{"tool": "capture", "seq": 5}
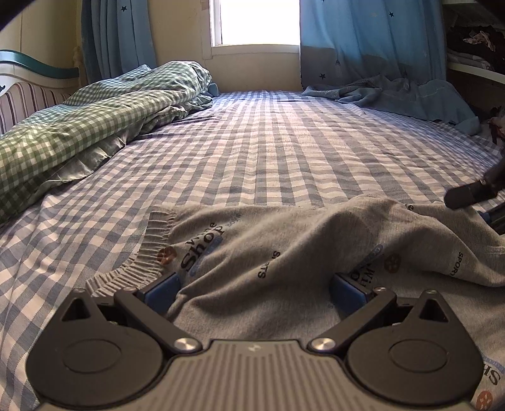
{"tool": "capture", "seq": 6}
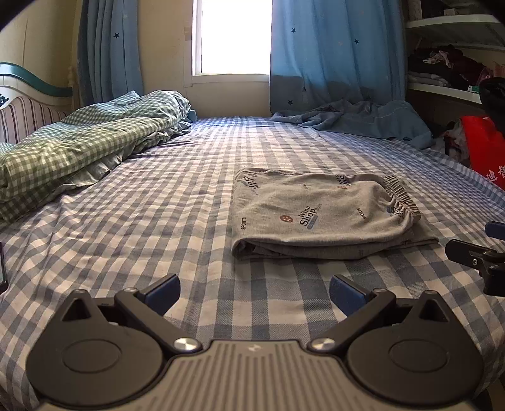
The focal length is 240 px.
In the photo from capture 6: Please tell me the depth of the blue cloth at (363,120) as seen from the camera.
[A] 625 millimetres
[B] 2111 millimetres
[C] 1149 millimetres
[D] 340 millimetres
[C]
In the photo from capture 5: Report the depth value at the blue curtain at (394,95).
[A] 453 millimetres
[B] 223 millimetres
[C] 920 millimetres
[C]
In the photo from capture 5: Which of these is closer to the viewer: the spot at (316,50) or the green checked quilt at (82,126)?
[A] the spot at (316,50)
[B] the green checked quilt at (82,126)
[B]
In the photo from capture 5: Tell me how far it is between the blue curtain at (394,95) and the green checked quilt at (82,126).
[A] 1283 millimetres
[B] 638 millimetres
[A]
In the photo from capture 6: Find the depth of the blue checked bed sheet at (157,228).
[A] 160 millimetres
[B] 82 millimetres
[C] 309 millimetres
[C]
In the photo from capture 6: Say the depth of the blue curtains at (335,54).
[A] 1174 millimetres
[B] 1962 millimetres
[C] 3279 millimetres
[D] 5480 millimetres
[A]
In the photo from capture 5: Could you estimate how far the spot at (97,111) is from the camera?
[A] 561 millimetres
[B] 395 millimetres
[B]
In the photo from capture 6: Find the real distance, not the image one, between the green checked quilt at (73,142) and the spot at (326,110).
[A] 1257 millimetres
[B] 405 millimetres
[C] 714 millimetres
[A]
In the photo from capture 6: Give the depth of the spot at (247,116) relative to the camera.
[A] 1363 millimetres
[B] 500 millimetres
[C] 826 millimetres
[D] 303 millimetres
[A]
